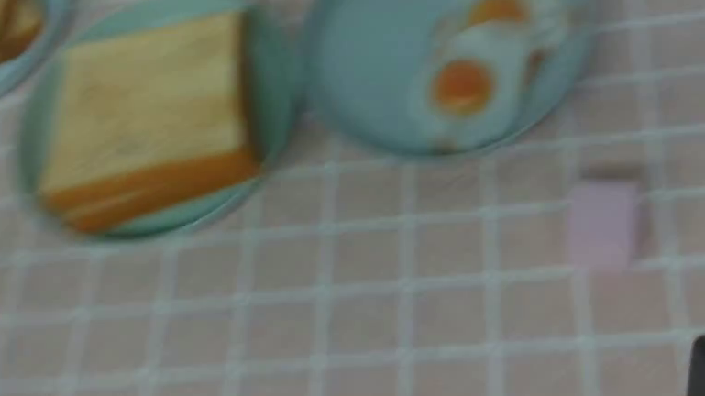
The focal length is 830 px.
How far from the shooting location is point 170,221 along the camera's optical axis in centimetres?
51.3

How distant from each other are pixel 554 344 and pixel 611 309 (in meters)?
0.036

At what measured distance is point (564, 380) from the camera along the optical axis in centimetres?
41.5

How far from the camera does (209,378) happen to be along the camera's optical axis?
0.463 metres

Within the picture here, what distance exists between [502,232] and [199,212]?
184 mm

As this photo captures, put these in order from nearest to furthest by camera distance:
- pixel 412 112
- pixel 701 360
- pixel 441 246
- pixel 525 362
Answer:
1. pixel 701 360
2. pixel 525 362
3. pixel 441 246
4. pixel 412 112

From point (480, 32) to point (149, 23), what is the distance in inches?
9.06

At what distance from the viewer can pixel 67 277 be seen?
0.517 meters

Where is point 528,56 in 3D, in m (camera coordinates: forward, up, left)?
(0.492, 0.085, -0.105)

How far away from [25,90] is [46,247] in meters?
0.132

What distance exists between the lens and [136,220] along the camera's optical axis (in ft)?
1.692

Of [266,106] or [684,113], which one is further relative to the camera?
[266,106]

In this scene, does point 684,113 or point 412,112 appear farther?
point 412,112

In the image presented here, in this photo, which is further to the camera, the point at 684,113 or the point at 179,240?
the point at 179,240

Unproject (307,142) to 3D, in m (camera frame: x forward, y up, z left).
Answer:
(0.521, 0.035, 0.028)

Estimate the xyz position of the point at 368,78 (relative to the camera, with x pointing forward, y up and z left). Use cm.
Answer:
(53.0, 7.6, -1.0)

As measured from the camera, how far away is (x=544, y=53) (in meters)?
0.497

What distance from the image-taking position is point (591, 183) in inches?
16.67

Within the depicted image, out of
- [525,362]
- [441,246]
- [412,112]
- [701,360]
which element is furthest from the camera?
[412,112]

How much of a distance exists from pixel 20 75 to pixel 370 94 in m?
0.252

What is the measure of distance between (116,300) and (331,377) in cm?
14.2

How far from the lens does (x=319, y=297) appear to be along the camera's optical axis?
470mm

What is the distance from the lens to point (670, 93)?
1.555 feet
